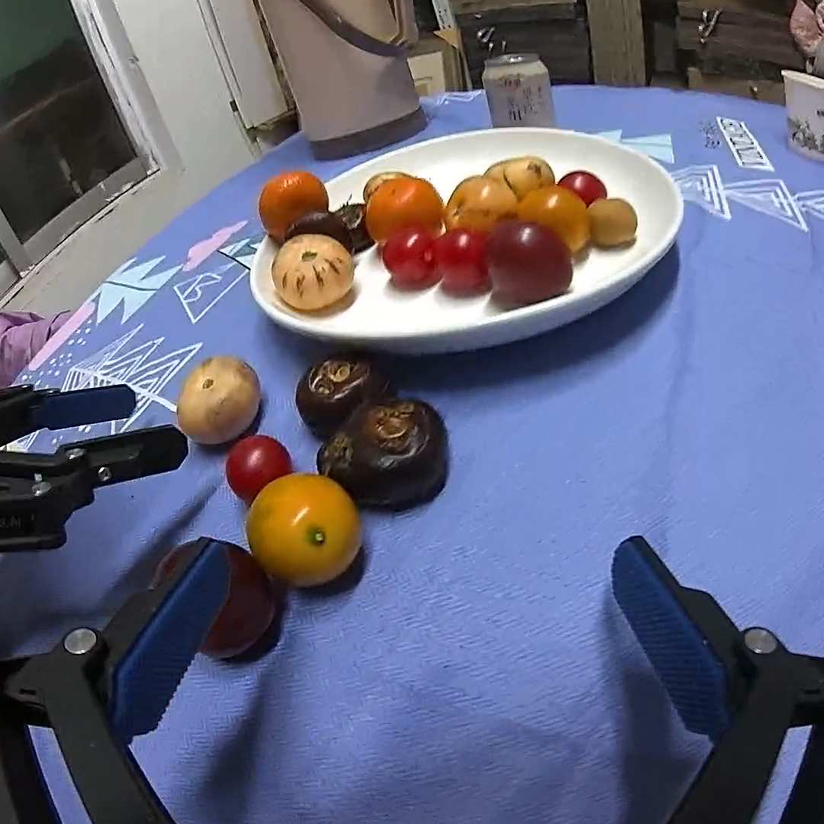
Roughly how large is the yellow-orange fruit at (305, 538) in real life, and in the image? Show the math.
True size ≈ 3.6 cm
Edge pixels: (294, 473), (314, 586)
Apparent size = √((314 - 294)² + (586 - 473)²) = 115 px
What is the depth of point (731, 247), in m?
0.221
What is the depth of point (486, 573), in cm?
14.2
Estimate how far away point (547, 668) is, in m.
0.115
